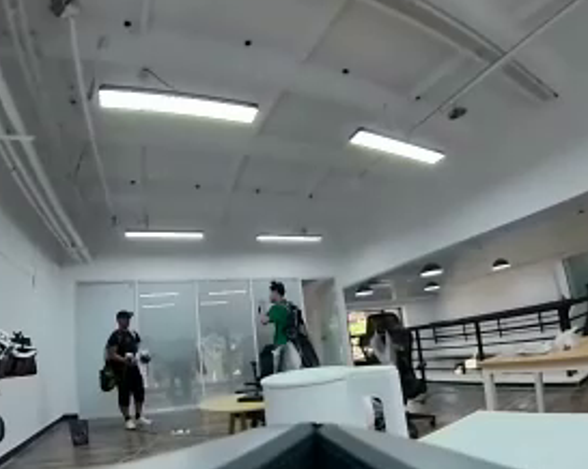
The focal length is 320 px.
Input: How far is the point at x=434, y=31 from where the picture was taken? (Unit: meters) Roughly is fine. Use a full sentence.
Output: Looking through the camera, the point at x=434, y=31 is about 2.33 m away.
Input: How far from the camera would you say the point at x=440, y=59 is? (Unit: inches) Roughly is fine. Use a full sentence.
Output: Relative to the camera, the point at x=440, y=59 sits at a depth of 112 in.
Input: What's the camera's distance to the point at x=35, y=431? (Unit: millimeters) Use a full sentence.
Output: The depth of the point at x=35, y=431 is 3064 mm.
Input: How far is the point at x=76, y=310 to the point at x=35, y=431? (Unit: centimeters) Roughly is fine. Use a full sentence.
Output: A straight line from the point at x=76, y=310 to the point at x=35, y=431 would be 212 cm long.
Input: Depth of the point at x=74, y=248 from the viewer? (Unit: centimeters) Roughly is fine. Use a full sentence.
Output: From where the picture was taken, the point at x=74, y=248 is about 440 cm away.
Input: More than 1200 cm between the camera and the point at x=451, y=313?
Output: No
